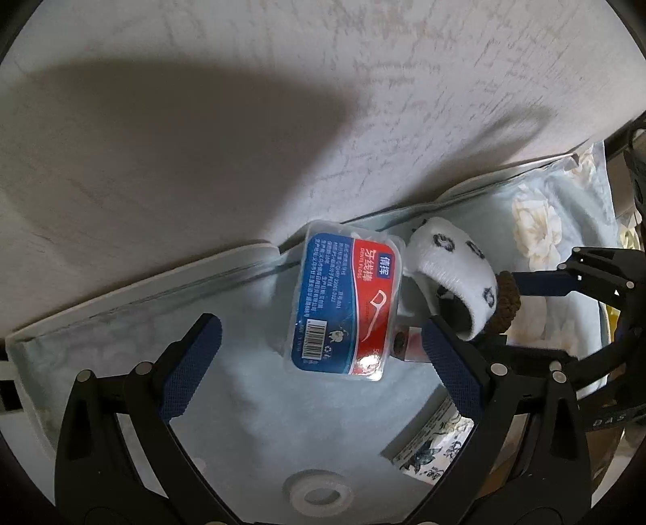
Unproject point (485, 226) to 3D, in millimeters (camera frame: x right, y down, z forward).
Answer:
(128, -31, 161)

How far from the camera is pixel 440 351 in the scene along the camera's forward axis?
0.091m

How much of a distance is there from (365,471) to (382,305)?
10.6 cm

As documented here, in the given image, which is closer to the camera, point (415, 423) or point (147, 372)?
point (147, 372)

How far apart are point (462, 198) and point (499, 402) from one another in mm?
158

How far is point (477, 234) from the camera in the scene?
6.28 inches

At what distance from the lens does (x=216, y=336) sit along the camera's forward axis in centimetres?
10.2

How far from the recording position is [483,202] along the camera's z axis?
6.59 inches

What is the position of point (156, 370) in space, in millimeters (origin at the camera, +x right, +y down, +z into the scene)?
(-57, 36, 67)

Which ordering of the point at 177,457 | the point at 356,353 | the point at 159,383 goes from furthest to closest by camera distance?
the point at 356,353 → the point at 159,383 → the point at 177,457

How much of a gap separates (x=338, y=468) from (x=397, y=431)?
0.042 metres

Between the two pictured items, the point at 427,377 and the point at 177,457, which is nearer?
the point at 177,457

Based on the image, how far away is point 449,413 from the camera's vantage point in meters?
0.115

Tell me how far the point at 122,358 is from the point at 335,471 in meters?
0.152

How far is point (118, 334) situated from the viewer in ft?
0.392

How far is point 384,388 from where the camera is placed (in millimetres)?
128

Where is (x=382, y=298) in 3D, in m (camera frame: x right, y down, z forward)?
(0.031, 0.016, 0.119)

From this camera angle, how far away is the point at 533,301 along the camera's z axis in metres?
0.140

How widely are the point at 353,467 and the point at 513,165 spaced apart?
276mm

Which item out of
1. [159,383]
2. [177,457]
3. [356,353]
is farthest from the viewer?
[356,353]

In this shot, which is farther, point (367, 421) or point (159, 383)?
point (367, 421)

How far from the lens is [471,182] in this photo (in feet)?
0.510

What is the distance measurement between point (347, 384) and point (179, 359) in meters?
0.091
